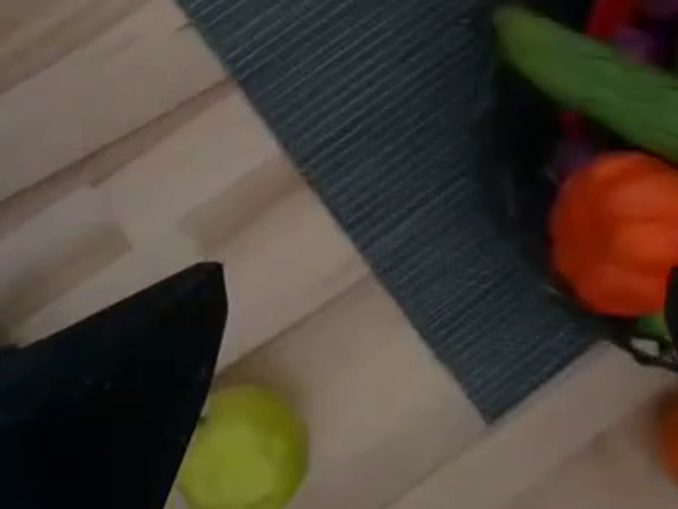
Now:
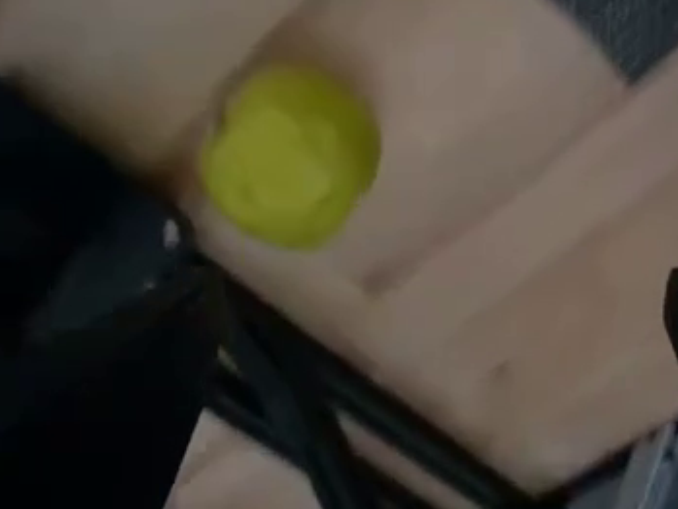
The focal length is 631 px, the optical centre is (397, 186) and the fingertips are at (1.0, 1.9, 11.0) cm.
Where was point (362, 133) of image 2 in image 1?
[298, 445]
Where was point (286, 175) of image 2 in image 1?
[244, 474]
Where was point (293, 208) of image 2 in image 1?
[242, 500]
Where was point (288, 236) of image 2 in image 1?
out of view
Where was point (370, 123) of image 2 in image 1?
[304, 436]
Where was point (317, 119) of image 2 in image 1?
[272, 435]
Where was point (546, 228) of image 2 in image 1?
out of view
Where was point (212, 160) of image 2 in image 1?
[190, 453]
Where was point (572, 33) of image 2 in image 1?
[451, 385]
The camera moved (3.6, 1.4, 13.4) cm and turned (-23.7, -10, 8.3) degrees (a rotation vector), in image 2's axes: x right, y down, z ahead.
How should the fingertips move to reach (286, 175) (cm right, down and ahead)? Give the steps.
In image 1: (244, 474)
Lens distortion: small
With the camera's turn undone = (244, 474) rotated by (23.7, 10, -8.3) degrees = (387, 202)
Parallax in x = 387 − 286 = 101 px
Pixels from centre = 387 − 397 = -10 px
Depth = (focal length × move right − pixels from centre × move ahead) / parallax = (631 × 3.6 − (-10) × 13.4) / 101 = (2271.6 − (-134)) / 101 = 2405.6 / 101 = 23.8 cm
Right of the camera = (x − centre x) × depth / focal length = (286 − 397) × 23.8 / 631 = -4.2 cm
Down from the camera = (y − centre y) × depth / focal length = (175 − 186) × 23.8 / 631 = -0.4 cm
Offset = (right, down, depth) − fingertips = (-4.2, -0.4, 23.8) − (1.0, 1.9, 11.0) = (-5.2, -2.3, 12.8) cm
Between the fingers? no
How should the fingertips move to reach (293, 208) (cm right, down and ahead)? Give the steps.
In image 1: (242, 500)
Lens distortion: small
With the camera's turn undone = (242, 500) rotated by (23.7, 10, -8.3) degrees = (389, 222)
Parallax in x = 389 − 293 = 96 px
Pixels from centre = 389 − 397 = -8 px
Depth = (focal length × move right − pixels from centre × move ahead) / parallax = (631 × 3.6 − (-8) × 13.4) / 96 = (2271.6 − (-107.2)) / 96 = 2378.8 / 96 = 24.8 cm
Right of the camera = (x − centre x) × depth / focal length = (293 − 397) × 24.8 / 631 = -4.1 cm
Down from the camera = (y − centre y) × depth / focal length = (208 − 186) × 24.8 / 631 = 0.9 cm
Offset = (right, down, depth) − fingertips = (-4.1, 0.9, 24.8) − (1.0, 1.9, 11.0) = (-5.1, -1.0, 13.8) cm
Between the fingers? no
